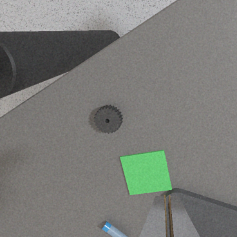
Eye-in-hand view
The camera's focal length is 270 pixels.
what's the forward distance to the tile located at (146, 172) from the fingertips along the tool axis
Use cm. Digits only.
23.3
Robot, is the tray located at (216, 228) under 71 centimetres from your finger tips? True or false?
True.
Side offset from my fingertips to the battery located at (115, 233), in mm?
left by 72
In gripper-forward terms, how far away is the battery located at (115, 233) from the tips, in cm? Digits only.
22.6
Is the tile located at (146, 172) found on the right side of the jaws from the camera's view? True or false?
False.
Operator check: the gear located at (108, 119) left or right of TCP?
left
